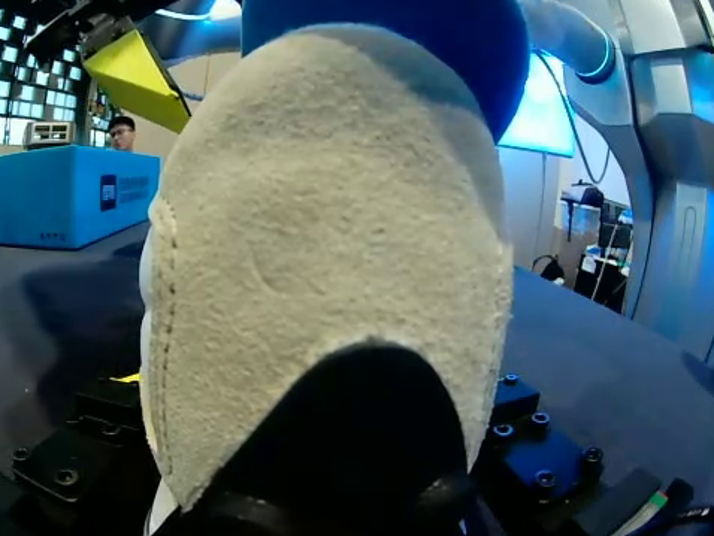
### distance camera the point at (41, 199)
approximately 0.8 ft

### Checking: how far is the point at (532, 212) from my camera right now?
approximately 7.7 ft

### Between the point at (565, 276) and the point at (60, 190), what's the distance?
approximately 10.3 ft

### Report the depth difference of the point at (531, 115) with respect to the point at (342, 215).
approximately 4.8 ft

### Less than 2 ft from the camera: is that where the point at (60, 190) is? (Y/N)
Y

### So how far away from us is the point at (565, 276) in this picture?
approximately 7.9 ft

